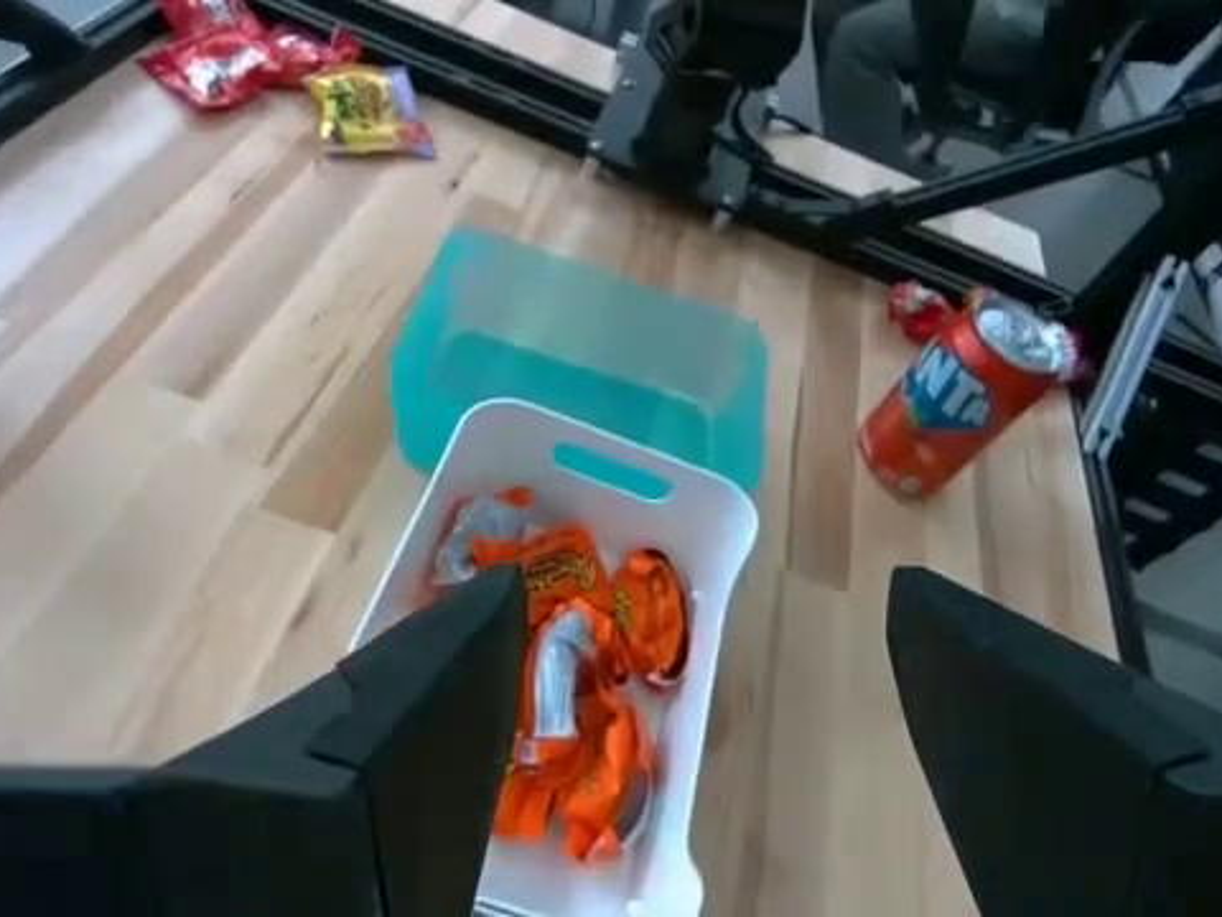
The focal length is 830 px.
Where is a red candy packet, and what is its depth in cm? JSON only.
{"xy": [215, 67], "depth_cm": 55.0}
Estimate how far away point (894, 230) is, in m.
0.671
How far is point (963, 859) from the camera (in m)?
0.088
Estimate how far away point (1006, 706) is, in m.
0.079
